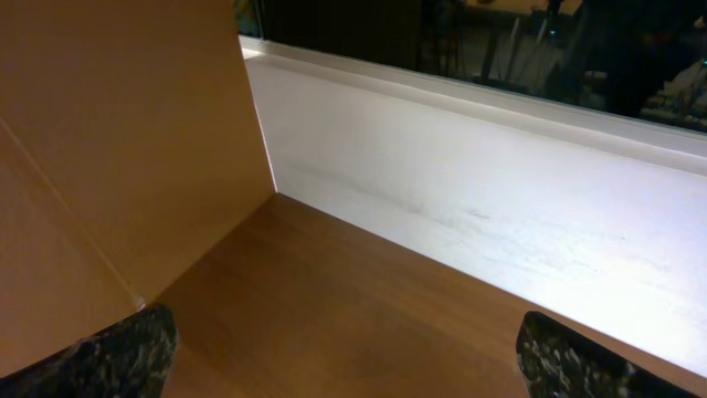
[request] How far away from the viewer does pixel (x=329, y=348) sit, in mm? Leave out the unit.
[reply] 657
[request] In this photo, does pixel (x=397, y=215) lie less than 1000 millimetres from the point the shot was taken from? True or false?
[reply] True.
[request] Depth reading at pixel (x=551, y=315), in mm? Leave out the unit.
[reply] 700
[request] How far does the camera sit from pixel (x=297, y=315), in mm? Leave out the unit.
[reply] 708
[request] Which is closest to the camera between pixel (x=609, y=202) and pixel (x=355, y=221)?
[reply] pixel (x=609, y=202)
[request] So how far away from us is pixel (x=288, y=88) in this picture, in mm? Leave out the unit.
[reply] 740
